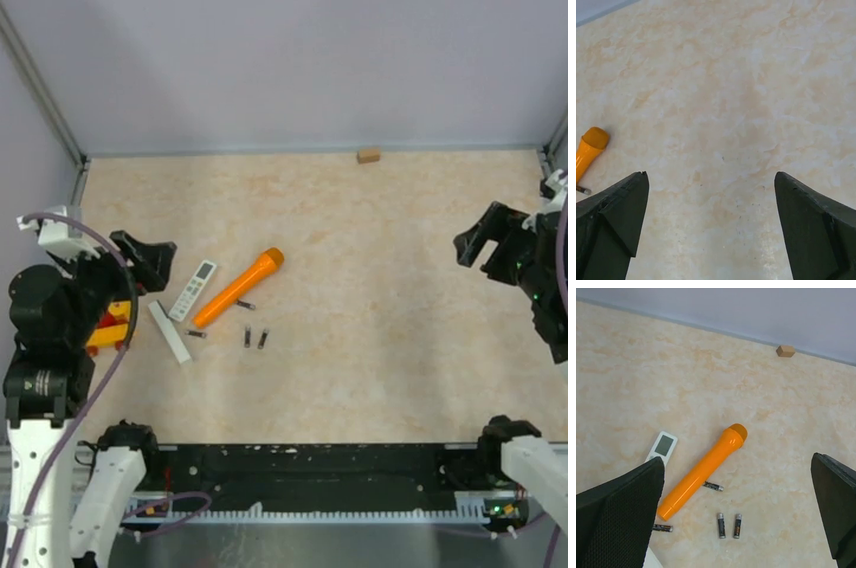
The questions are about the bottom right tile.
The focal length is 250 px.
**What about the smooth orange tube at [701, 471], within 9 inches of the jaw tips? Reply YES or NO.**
NO

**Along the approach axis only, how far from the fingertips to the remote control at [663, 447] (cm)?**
About 18.5 centimeters, forward only.

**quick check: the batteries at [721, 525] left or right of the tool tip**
Left!

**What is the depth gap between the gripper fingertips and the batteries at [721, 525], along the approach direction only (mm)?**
The batteries at [721, 525] is 74 millimeters ahead.

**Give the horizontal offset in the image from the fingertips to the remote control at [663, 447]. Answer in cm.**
Estimate: 14.1 centimeters to the left.

